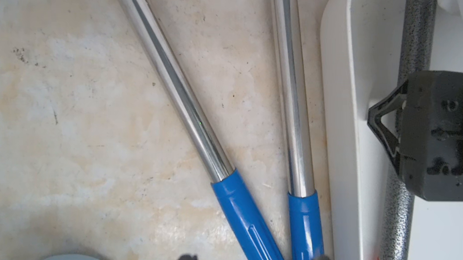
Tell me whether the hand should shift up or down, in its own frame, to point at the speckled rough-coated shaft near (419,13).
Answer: In the gripper frame, pointing straight at the speckled rough-coated shaft near (419,13) requires the gripper to move up.
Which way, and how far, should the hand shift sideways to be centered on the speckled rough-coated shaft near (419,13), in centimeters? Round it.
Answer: 13cm to the right to line up with the speckled rough-coated shaft near (419,13).
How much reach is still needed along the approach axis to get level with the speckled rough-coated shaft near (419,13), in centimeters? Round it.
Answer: Roughly 16cm ahead of the tips.
